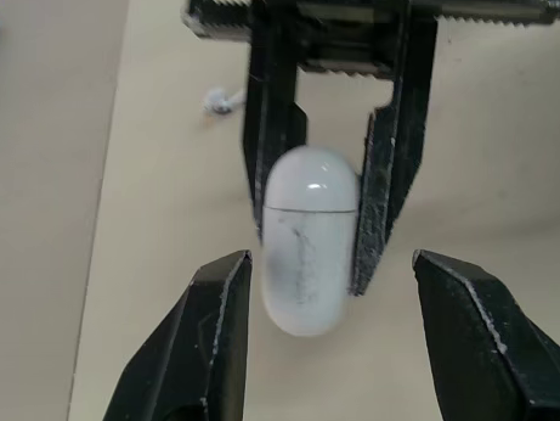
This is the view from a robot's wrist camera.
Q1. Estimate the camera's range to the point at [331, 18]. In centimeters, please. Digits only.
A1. 12.9

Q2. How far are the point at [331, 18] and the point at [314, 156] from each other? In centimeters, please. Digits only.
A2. 4.1

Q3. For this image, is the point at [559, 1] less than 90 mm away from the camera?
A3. no

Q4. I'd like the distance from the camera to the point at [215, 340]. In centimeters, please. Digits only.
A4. 6.7

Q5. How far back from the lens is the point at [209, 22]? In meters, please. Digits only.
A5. 0.147

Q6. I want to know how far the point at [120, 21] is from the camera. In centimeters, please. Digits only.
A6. 42.3

